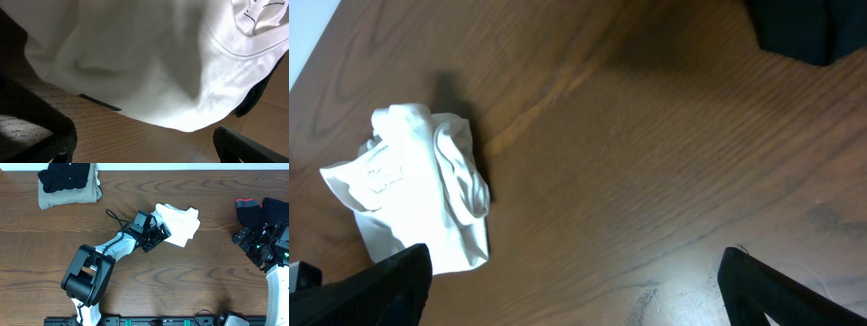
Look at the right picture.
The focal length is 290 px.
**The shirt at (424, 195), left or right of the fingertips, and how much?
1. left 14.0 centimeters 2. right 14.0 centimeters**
1

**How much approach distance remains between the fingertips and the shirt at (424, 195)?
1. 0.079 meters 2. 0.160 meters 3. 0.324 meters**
2

